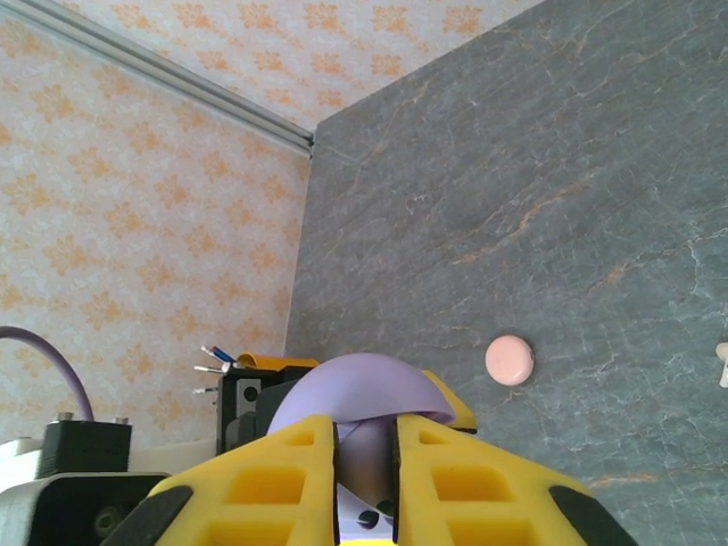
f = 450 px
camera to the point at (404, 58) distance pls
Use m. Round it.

0.66 m from the camera.

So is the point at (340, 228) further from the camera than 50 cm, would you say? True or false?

true

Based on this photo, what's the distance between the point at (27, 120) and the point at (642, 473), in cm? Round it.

Looks like 84 cm.

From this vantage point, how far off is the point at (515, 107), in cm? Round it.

Roughly 52 cm from the viewpoint.

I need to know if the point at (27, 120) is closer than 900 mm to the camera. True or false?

true

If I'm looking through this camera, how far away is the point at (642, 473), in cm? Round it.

35 cm or so.

